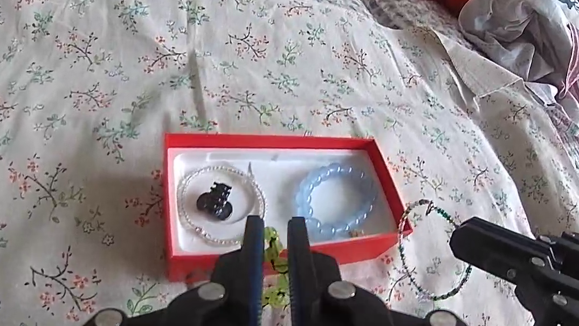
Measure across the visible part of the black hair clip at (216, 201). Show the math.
Real span ~ 2.4 cm
Edge pixels: (209, 216), (226, 184)
Apparent span = sqrt((226 - 209)**2 + (216 - 184)**2) = 36 px
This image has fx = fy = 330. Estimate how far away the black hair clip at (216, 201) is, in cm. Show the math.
Depth = focal length * real span / apparent span = 330 * 2.4 / 36 = 22.0 cm
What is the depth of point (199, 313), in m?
0.071
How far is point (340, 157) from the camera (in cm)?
27.8
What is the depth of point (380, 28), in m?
0.535
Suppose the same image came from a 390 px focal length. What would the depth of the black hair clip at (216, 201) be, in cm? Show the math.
Depth = focal length * real span / apparent span = 390 * 2.4 / 36 = 26.0 cm
